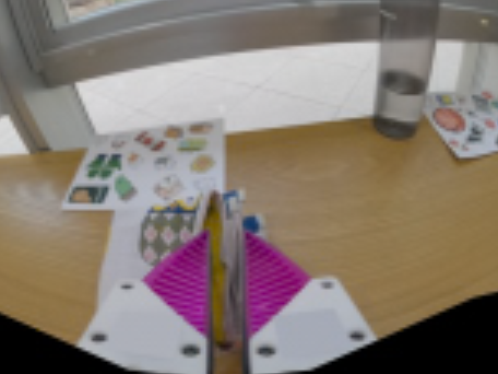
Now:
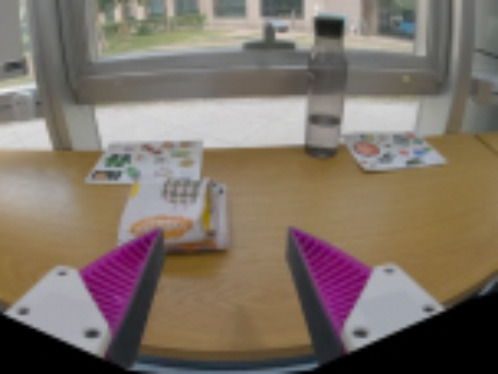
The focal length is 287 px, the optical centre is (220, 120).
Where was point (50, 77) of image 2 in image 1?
[3, 63]
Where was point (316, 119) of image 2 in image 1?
[392, 79]
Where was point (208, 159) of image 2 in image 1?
[234, 152]
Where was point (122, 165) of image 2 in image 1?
[110, 174]
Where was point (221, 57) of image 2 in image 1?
out of view
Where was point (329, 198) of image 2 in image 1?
[423, 215]
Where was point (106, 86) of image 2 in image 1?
[78, 59]
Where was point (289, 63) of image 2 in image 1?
out of view
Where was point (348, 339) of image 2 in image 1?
on the gripper
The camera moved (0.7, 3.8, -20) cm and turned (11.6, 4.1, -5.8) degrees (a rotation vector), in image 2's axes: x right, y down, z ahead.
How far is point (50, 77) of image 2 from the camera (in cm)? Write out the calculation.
Match in image 1: (3, 63)
Lens distortion: too large to triangulate
Depth by eye ≈ 54.3 cm
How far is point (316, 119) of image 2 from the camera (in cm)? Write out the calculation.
Match in image 1: (392, 79)
Lens distortion: too large to triangulate
Depth by eye ≈ 49.5 cm
